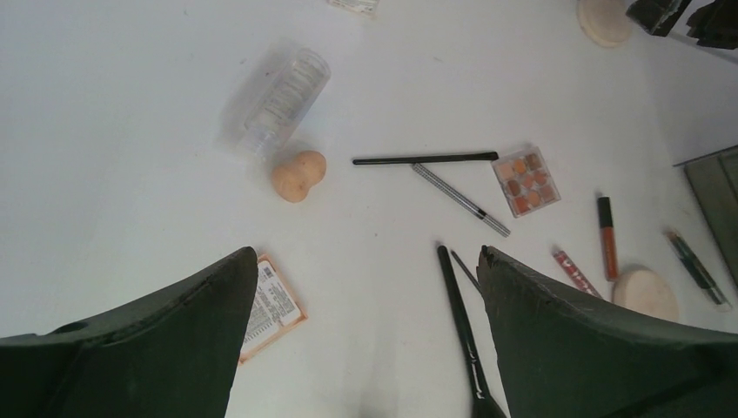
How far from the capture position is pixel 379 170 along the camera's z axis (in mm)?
389

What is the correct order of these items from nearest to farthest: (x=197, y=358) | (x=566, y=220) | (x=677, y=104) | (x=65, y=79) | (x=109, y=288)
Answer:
(x=197, y=358) → (x=109, y=288) → (x=65, y=79) → (x=566, y=220) → (x=677, y=104)

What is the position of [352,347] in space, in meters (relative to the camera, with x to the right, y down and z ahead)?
(-0.017, 0.125, 0.343)

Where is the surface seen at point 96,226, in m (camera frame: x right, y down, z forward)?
(-0.226, 0.014, 0.304)

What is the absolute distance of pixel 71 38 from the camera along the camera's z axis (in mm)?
330

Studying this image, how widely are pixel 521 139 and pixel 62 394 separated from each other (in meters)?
0.472

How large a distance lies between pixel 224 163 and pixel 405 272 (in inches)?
7.94

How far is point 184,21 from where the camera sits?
1.191ft

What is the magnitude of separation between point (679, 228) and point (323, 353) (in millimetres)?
497

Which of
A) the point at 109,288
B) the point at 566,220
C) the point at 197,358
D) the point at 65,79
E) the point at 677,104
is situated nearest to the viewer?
the point at 197,358

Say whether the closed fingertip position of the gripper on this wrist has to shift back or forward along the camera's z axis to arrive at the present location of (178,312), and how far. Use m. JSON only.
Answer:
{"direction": "back", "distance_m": 0.061}

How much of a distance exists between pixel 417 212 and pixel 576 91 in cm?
29.9

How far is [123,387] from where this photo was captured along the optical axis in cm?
6.9

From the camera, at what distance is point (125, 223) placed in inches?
12.26

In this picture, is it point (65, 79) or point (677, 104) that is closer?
point (65, 79)

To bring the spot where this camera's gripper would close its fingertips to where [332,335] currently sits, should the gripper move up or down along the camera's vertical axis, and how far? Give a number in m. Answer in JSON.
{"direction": "down", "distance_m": 0.096}

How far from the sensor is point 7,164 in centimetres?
29.6

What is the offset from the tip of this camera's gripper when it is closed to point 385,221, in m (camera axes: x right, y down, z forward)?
(0.017, -0.006, 0.230)

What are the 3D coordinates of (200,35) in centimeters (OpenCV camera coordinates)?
(-16.8, -17.2, 36.5)

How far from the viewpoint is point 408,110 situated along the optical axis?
0.416 metres

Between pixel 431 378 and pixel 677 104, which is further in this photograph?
pixel 677 104

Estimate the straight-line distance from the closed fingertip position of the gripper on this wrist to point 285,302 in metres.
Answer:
0.202

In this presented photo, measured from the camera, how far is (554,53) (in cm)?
50.2

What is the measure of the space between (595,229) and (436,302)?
235 millimetres

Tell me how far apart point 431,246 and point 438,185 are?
0.220ft

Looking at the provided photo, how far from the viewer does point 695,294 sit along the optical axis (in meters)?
0.481

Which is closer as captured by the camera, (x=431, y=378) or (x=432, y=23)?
(x=431, y=378)
